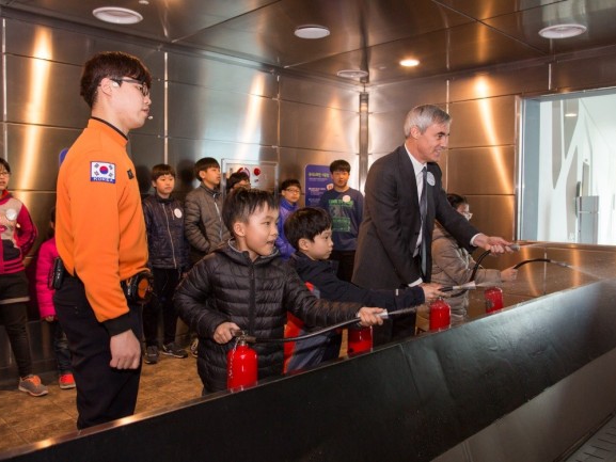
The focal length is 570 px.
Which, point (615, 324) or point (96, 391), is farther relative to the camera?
point (615, 324)

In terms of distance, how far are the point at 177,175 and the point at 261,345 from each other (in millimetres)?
4610

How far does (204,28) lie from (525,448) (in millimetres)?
5030

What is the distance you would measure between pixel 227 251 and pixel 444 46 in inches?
201

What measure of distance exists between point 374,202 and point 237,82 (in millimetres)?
4484

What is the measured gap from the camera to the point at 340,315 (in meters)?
2.46

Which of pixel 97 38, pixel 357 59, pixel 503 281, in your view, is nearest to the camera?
pixel 503 281

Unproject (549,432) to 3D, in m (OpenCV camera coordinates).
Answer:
(1.33, 1.11, 3.13)

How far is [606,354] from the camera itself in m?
4.06

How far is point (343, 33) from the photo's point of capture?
6.22 m

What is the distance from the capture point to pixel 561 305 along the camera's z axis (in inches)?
141

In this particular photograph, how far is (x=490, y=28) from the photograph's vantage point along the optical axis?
5.95 meters

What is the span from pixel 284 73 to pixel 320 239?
5.40 metres

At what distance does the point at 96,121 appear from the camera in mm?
2271

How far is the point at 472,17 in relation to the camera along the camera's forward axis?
5.62m

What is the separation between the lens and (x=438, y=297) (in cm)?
291

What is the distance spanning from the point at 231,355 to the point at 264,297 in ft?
1.91

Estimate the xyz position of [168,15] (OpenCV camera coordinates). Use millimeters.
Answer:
(-1362, -2101, 5563)

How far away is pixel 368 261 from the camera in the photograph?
11.5 feet

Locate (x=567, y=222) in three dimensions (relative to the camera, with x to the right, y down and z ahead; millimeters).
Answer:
(4368, -144, 9557)

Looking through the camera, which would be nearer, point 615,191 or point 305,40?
point 305,40

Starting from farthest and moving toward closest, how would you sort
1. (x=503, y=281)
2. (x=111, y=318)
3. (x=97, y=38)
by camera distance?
(x=97, y=38) > (x=503, y=281) > (x=111, y=318)
